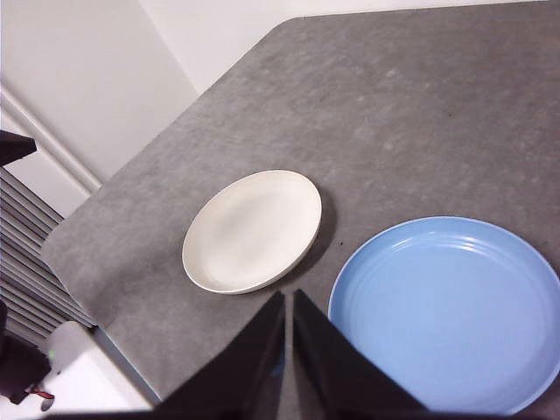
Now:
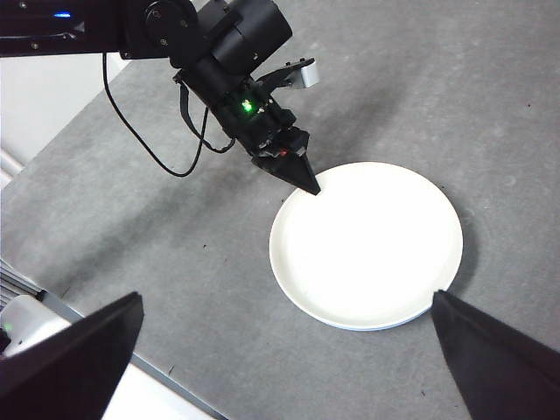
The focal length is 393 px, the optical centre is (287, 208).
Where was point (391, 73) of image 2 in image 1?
[482, 102]
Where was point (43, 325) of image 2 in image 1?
[81, 356]
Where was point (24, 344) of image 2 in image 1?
[61, 375]
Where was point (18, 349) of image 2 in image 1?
[56, 380]
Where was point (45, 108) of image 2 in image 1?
[132, 136]
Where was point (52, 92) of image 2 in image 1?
[138, 121]
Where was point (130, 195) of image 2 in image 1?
[186, 226]
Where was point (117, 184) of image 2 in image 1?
[175, 213]
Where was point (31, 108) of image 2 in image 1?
[119, 136]
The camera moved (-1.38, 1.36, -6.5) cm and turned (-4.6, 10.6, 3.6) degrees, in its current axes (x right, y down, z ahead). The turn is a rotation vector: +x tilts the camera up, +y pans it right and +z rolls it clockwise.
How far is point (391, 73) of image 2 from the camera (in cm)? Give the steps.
Match in image 1: (482, 102)
Lens distortion: small
Corrected for the turn = (482, 102) rotated by (4.6, -10.6, -3.6) degrees = (394, 66)
Disparity in y = 66 - 73 = -7 px, too small to triangulate
Estimated depth: about 61.7 cm
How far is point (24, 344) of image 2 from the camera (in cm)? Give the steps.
Match in image 1: (61, 375)
Lens distortion: small
Corrected for the turn = (61, 375) rotated by (4.6, -10.6, -3.6) degrees = (-26, 376)
Disparity in x = -26 - 24 = -50 px
Pixels from centre = -26 - 287 = -313 px
Depth = (focal length * move right - pixels from centre * move ahead) / disparity = (393 * (-1.38) - (-313) * (-6.5)) / (-50) = (-542.34 - 2034.5) / (-50) = -2576.84 / (-50) = 51.5 cm
